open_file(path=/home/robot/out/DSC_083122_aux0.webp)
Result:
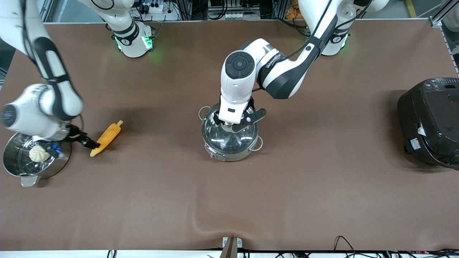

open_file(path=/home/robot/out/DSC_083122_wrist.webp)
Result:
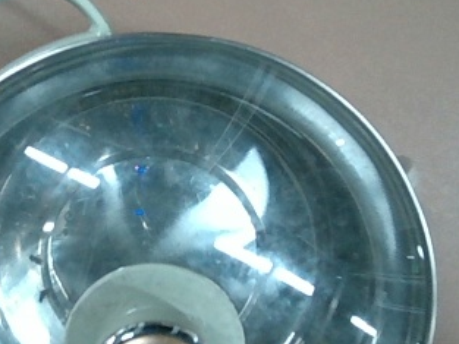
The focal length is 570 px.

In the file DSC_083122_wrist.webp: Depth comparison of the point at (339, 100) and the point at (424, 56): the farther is the point at (424, 56).
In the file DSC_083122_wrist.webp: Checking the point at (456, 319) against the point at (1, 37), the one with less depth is the point at (1, 37).
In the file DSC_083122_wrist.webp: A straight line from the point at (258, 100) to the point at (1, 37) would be one hundred ninety millimetres long.
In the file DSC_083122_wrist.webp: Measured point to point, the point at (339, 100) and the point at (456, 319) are two hundred forty-five millimetres apart.
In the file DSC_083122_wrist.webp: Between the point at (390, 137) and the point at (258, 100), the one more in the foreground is the point at (258, 100).
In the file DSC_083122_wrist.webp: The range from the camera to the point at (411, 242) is two hundred forty-five millimetres.
